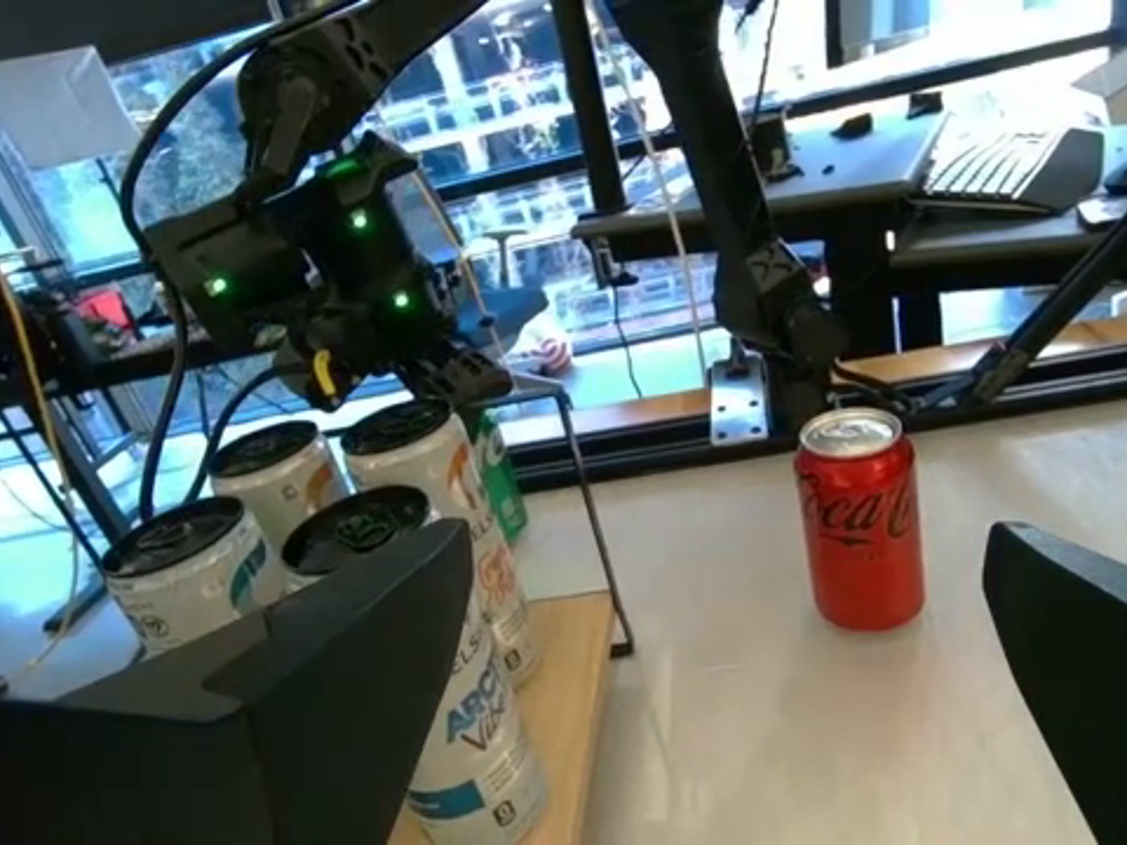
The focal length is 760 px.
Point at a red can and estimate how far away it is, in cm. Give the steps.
Position in the image: (862, 517)
Edges: (851, 410), (868, 630)
Size in the image = √((868 - 851)² + (630 - 410)²) = 221 px
Real size ≈ 12.8 cm
Depth = focal length × real size / size in the image = 760 × 12.8 / 221 = 44.0 cm
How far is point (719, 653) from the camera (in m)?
0.460
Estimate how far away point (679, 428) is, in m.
0.711
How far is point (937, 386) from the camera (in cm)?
67.7
